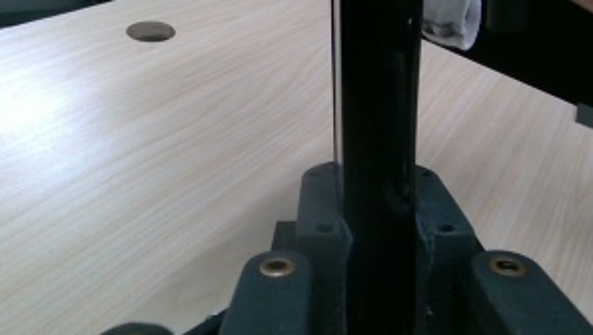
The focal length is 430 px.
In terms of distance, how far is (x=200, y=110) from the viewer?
38.6 centimetres

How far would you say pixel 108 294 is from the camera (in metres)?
0.249

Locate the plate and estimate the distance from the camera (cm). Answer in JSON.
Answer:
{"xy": [380, 82], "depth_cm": 7.6}

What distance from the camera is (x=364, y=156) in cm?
7.9

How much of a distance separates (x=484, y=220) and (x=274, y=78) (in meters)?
0.240

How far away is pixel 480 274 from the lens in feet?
0.221

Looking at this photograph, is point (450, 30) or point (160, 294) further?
point (160, 294)

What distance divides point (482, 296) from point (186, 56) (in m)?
0.431

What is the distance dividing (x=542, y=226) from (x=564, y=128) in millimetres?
165

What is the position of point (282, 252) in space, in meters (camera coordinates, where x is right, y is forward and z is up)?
(-0.002, 0.075, -0.015)

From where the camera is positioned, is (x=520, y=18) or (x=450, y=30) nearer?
(x=450, y=30)

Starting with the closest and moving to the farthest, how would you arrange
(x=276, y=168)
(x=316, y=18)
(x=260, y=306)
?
1. (x=260, y=306)
2. (x=276, y=168)
3. (x=316, y=18)

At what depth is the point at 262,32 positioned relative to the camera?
0.509 metres

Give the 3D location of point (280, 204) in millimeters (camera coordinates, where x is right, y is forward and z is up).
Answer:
(-11, 315, -27)

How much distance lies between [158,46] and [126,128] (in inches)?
5.38

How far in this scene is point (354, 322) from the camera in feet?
0.280

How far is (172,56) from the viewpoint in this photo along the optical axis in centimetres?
44.7

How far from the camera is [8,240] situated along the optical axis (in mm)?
268
